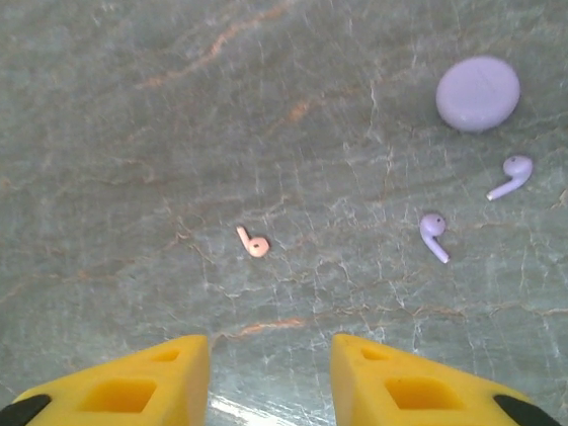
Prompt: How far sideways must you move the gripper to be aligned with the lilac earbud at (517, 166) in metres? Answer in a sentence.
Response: Compared with the fingertips, the lilac earbud at (517, 166) sits off to the side by 0.16 m right.

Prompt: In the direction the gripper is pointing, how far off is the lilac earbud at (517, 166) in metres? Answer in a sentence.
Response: Measured along the approach axis, the fingertips are short of the lilac earbud at (517, 166) by 0.16 m.

